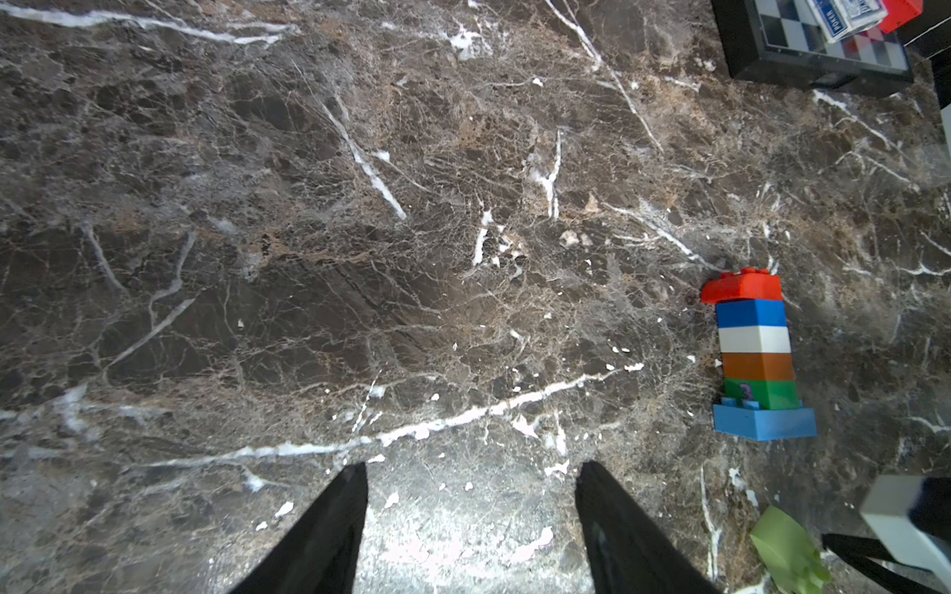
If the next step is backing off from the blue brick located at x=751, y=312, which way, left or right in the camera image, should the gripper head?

left

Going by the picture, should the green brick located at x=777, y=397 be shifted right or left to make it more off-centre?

right

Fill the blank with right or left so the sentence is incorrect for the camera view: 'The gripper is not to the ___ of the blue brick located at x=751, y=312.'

left

